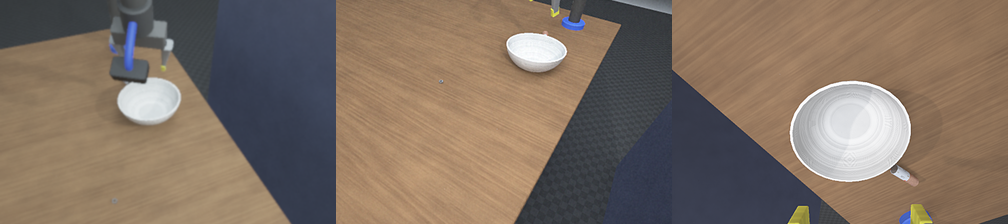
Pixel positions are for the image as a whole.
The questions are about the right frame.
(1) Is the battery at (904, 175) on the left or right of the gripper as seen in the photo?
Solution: It's right for the battery at (904, 175).
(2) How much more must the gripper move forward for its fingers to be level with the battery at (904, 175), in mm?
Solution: Around 187 mm forward.
